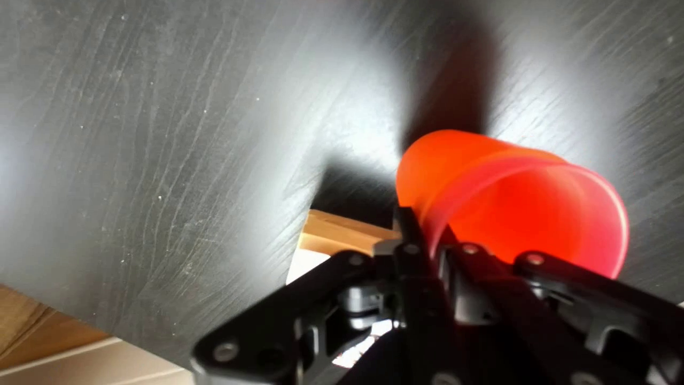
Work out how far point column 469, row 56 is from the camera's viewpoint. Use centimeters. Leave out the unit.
20.6

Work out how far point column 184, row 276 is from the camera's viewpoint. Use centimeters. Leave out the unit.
33.8

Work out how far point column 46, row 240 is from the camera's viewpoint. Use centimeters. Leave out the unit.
33.2

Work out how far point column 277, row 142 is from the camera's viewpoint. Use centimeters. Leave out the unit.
25.0

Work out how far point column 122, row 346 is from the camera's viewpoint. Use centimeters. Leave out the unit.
118.2

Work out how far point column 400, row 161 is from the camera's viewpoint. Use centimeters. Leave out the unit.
24.4

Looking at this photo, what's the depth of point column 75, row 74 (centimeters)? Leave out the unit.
23.8

